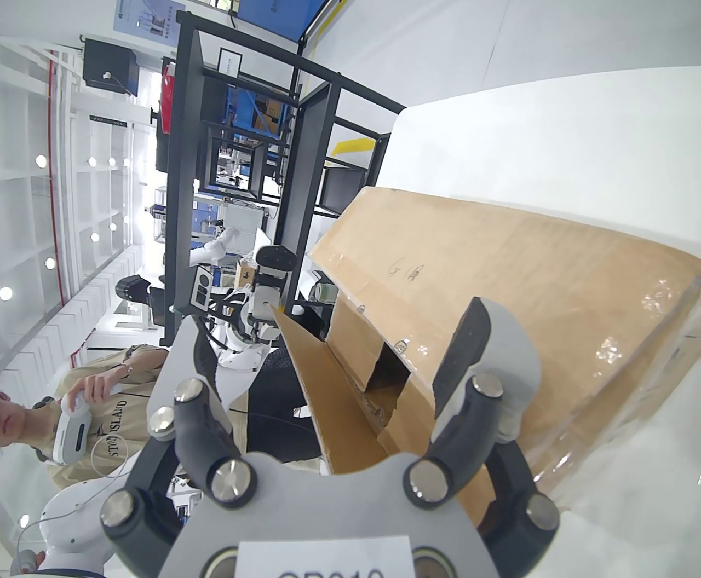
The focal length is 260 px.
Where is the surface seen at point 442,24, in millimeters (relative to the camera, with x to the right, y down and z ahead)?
(557, -1480, 1325)

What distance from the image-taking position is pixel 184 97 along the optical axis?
0.549m

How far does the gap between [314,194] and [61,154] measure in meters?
4.894

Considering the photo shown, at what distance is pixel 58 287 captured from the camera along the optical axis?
3.777 metres

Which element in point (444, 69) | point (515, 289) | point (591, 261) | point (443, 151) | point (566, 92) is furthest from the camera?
point (444, 69)

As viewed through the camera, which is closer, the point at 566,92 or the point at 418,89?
the point at 566,92

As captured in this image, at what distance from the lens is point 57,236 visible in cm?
361.0

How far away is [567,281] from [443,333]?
0.081 m

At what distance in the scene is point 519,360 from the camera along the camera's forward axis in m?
0.076

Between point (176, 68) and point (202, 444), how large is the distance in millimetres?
752

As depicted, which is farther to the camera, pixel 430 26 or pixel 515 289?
pixel 430 26

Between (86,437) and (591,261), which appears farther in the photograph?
(86,437)

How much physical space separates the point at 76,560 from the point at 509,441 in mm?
652

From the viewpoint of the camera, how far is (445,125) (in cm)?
42.7

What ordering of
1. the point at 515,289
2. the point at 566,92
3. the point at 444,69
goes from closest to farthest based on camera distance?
the point at 515,289 → the point at 566,92 → the point at 444,69

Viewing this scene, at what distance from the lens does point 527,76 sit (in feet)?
2.977

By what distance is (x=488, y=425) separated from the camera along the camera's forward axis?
0.217ft

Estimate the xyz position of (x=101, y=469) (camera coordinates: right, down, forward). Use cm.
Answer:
(-59.0, 43.6, 61.2)

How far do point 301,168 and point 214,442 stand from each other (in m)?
0.902

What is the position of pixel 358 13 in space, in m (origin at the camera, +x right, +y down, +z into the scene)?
(0.161, -2.618, 2.268)

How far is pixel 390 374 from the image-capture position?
34.1 centimetres

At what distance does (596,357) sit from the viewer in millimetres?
115

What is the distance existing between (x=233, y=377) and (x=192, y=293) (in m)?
0.233
